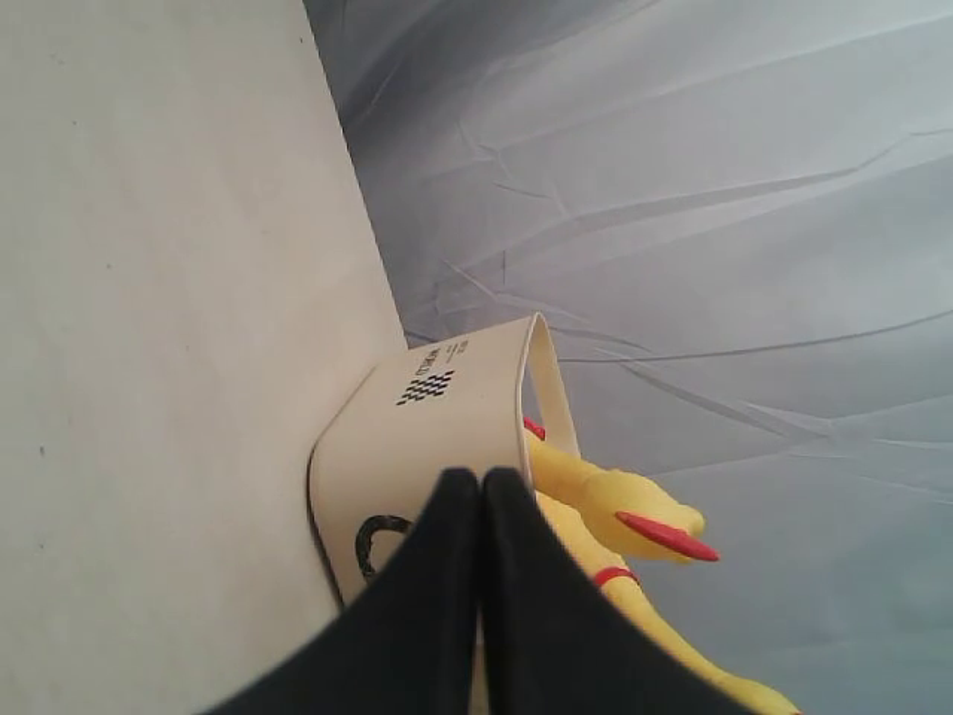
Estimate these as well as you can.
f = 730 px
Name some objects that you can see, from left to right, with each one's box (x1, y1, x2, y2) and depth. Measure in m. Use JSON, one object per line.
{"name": "beige cardboard box", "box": [310, 316, 578, 603], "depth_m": 0.456}
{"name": "yellow rubber chicken", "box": [526, 422, 800, 715], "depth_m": 0.342}

